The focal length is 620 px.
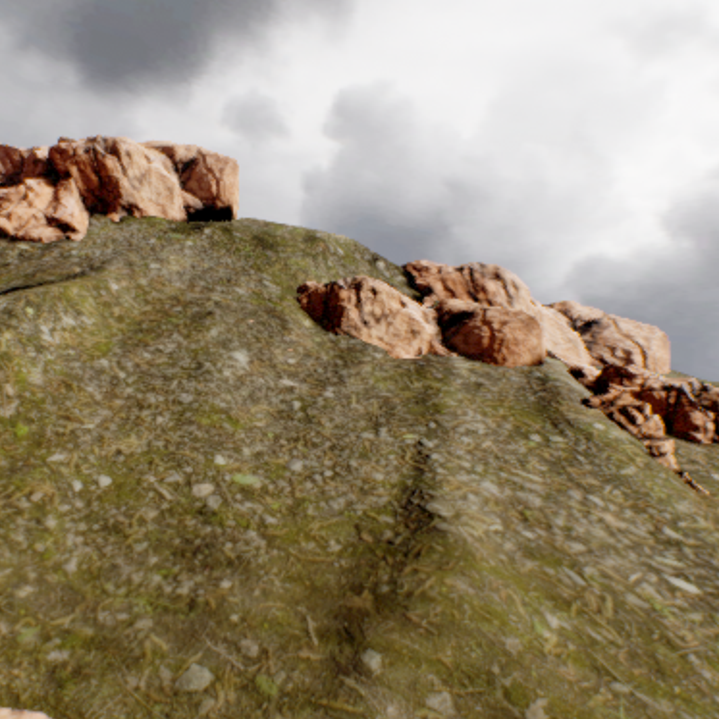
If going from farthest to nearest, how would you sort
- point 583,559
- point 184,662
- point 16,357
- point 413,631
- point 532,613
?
point 16,357 → point 583,559 → point 532,613 → point 413,631 → point 184,662

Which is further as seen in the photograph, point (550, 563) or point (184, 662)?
point (550, 563)

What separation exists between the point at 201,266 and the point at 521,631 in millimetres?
54110

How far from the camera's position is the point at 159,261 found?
66.9 meters

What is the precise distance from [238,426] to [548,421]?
22.7 m

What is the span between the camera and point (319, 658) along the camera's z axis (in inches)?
935

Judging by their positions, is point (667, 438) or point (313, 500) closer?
point (313, 500)

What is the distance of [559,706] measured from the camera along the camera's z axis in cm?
2357

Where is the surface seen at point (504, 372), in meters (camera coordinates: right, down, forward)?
(12.12, 1.11, 56.61)

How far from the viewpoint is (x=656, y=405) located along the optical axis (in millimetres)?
55732

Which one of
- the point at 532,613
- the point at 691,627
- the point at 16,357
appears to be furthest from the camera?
the point at 16,357

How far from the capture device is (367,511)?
34251 mm

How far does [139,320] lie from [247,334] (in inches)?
389

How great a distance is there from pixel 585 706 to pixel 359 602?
882cm

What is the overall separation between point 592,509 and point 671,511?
18.1 ft

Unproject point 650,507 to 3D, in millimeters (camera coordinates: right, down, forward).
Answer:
(16875, 8782, 40139)

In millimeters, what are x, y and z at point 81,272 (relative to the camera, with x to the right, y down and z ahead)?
(-28893, -9009, 60082)

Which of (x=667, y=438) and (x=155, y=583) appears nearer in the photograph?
(x=155, y=583)

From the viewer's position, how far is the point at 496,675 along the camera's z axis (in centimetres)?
2423

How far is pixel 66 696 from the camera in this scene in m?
20.8

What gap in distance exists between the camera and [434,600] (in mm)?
27206

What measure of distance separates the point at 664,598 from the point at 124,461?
29.0 m

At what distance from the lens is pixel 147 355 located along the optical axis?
47.7m
